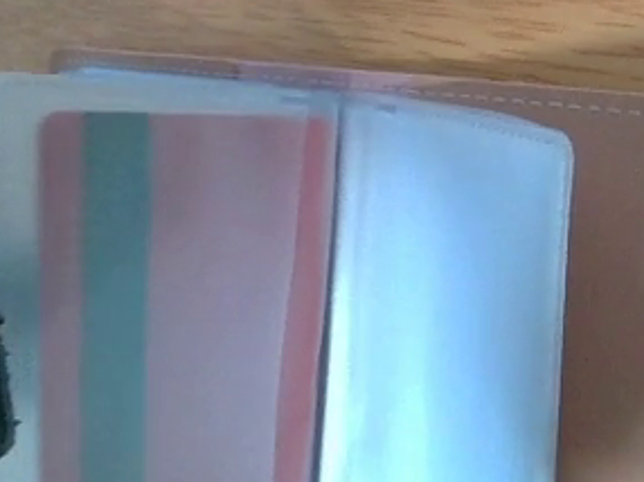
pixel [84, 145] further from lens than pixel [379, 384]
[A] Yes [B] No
B
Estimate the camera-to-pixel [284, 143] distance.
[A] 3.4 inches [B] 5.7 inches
B
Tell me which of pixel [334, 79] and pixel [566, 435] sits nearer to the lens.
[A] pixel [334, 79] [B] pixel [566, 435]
B
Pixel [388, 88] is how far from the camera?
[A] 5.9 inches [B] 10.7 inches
A
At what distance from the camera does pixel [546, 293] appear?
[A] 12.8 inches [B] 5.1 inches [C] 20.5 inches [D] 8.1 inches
B
